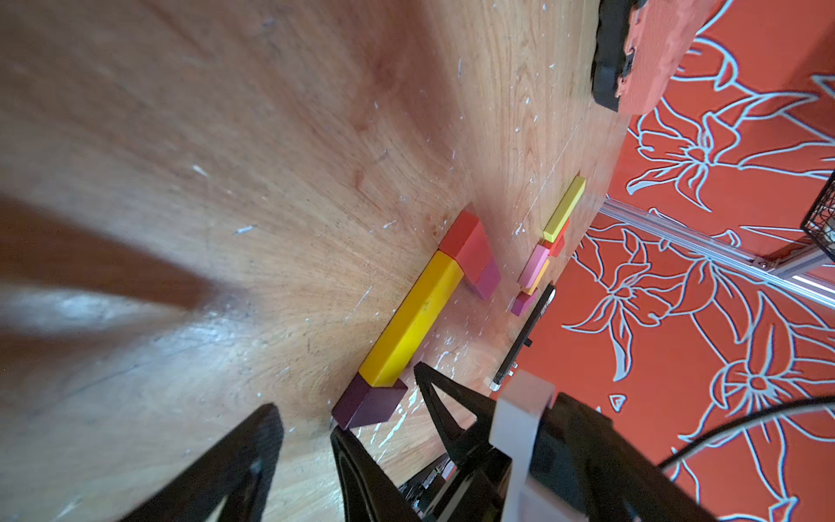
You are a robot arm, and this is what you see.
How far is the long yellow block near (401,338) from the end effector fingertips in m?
Roughly 0.090 m
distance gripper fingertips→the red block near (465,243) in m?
Roughly 0.114 m
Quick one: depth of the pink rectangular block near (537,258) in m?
Roughly 0.413 m
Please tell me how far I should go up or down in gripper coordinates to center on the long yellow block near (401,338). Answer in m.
0.041 m down
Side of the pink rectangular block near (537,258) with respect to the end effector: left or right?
Right
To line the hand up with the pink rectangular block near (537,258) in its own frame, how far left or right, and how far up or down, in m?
0.163 m to the right, then 0.105 m down
